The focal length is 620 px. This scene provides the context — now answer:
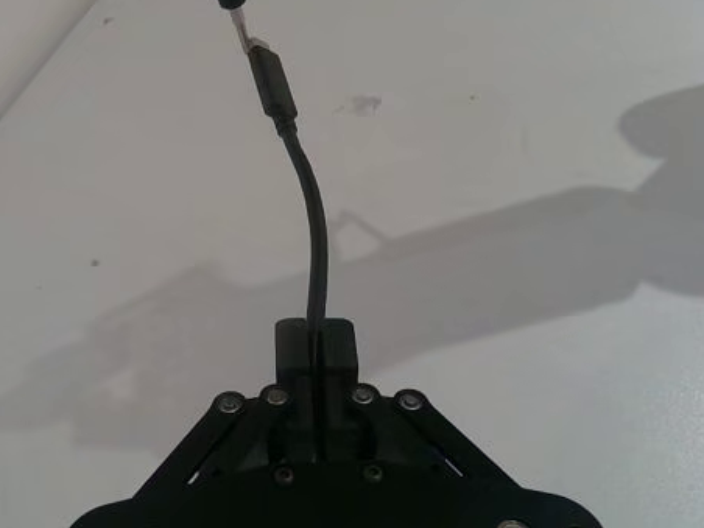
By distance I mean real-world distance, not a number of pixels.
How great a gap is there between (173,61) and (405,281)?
31.4cm

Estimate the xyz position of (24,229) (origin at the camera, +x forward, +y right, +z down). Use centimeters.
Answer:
(41.3, -23.1, -2.5)

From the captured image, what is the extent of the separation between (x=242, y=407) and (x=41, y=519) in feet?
0.638

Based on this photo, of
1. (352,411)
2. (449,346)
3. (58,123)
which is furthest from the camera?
(58,123)

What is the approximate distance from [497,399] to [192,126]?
0.292 meters

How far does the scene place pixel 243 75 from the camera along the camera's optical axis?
1.498 feet

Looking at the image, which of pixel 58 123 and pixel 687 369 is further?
pixel 58 123

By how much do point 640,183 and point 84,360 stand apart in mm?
297

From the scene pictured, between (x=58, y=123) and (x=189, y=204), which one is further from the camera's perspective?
(x=58, y=123)

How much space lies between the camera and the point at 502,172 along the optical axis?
32.8 cm

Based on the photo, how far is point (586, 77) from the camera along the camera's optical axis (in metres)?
0.355

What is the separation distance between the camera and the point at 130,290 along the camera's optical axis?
1.141 ft

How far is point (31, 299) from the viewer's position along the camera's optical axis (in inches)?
14.37

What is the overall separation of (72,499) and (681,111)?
354 mm

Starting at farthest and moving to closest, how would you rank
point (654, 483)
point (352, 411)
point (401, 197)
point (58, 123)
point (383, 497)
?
point (58, 123) > point (401, 197) > point (654, 483) > point (352, 411) > point (383, 497)

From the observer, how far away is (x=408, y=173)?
1.131 feet

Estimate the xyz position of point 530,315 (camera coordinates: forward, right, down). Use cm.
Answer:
(27.4, 7.7, 2.3)

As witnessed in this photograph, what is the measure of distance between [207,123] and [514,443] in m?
0.302

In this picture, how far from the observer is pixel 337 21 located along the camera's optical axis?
462mm

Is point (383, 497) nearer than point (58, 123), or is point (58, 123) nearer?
point (383, 497)

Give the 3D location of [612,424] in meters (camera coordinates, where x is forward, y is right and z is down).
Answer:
(0.239, 0.099, 0.061)

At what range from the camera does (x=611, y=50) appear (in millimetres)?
363

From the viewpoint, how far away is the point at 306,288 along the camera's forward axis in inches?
12.40
